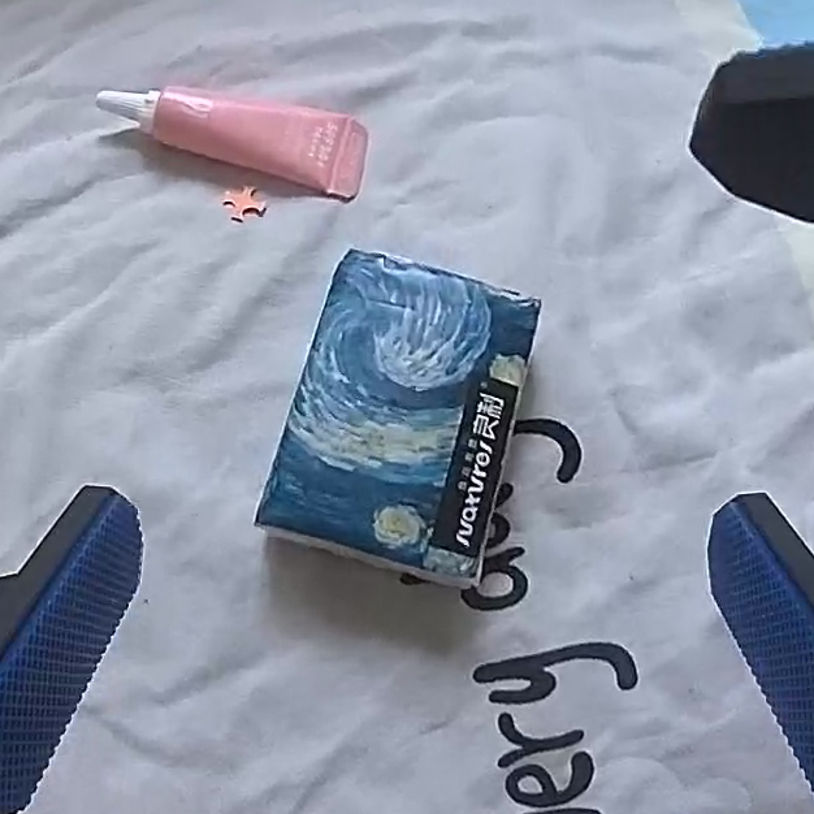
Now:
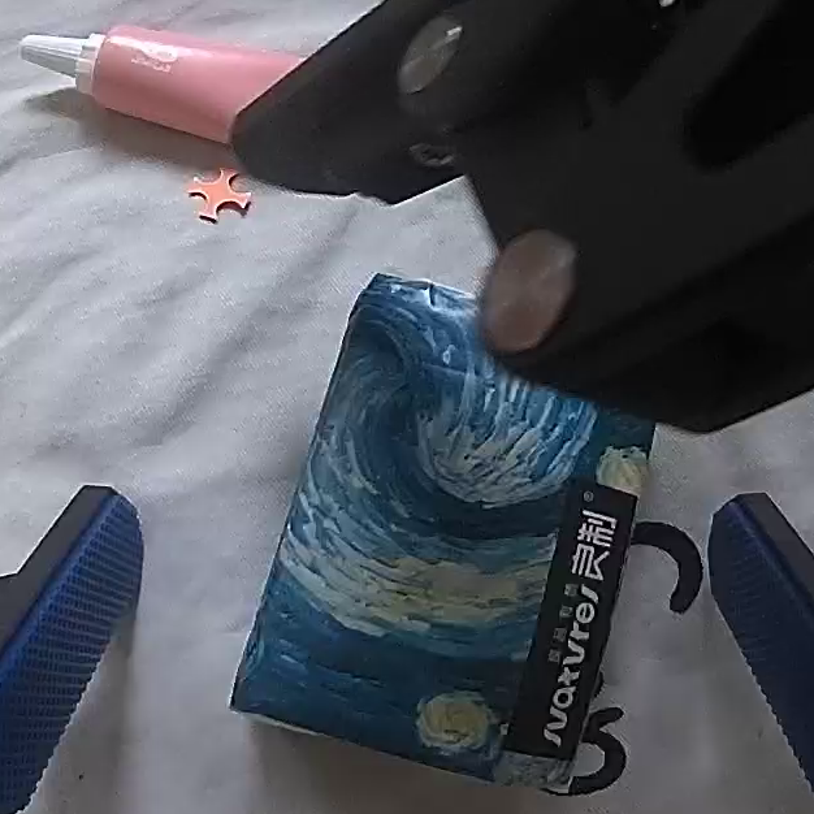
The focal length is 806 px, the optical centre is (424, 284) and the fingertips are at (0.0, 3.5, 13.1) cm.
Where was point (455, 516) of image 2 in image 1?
[398, 395]
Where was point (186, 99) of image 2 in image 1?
[220, 136]
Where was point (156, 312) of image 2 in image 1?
[203, 281]
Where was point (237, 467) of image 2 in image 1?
[257, 382]
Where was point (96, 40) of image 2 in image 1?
[154, 95]
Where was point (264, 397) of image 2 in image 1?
[277, 335]
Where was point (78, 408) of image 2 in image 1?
[150, 346]
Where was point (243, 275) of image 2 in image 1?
[262, 255]
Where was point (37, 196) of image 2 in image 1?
[113, 206]
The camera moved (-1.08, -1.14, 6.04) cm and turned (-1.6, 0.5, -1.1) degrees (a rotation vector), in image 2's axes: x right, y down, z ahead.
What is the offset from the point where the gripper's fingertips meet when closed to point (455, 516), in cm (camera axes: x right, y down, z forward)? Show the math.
Match in image 1: (398, 395)
Lens distortion: small
Without the rotation = (398, 395) rotated by (1.6, -0.5, 1.1) degrees = (389, 372)
Disparity in y = 372 − 516 = -144 px
Pixels from centre = 372 − 284 = 88 px
Depth = (focal length × move down − pixels from centre × move ahead) / disparity = (806 × (-1.14) − 88 × 6.04) / (-144) = (-918.84 − 531.52) / (-144) = -1450.36 / (-144) = 10.1 cm
Right of the camera = (x − centre x) × depth / focal length = (455 − 424) × 10.1 / 806 = 0.4 cm
Down from the camera = (y − centre y) × depth / focal length = (516 − 284) × 10.1 / 806 = 2.9 cm
Offset = (right, down, depth) − fingertips = (0.4, 2.9, 10.1) − (0.0, 3.5, 13.1) = (0.4, -0.6, -3.0) cm
Would the fingertips close on that exact spot? maybe
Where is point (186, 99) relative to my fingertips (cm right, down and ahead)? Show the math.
Match in image 1: (220, 136)
Lens distortion: small
Without the rotation = (220, 136) rotated by (1.6, -0.5, 1.1) degrees = (214, 108)
Disparity in x = 214 − 186 = 28 px
Pixels from centre = 214 − 424 = -210 px
Depth = (focal length × move right − pixels from centre × move ahead) / disparity = (806 × (-1.08) − (-210) × 6.04) / 28 = (-870.48 − (-1268.4)) / 28 = 397.92 / 28 = 14.2 cm
Right of the camera ≈ -4.4 cm
Down from the camera ≈ -3.4 cm
Offset = (right, down, depth) − fingertips = (-4.4, -3.4, 14.2) − (0.0, 3.5, 13.1) = (-4.4, -6.9, 1.1) cm
Would the fingertips close on that exact spot? no
